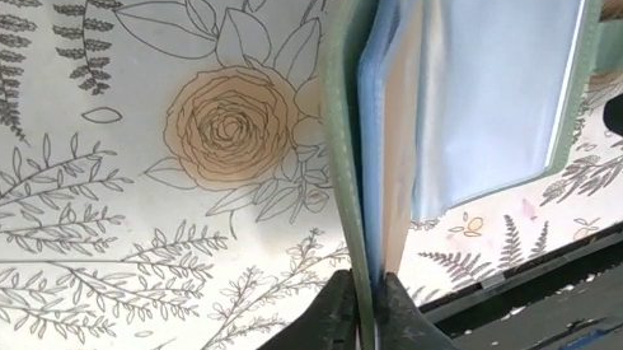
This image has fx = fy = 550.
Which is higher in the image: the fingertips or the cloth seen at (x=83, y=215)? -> the cloth seen at (x=83, y=215)
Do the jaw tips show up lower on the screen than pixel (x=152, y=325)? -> no
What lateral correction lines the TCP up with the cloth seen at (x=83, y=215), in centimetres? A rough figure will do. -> 8 left
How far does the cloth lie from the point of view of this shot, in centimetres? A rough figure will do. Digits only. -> 16
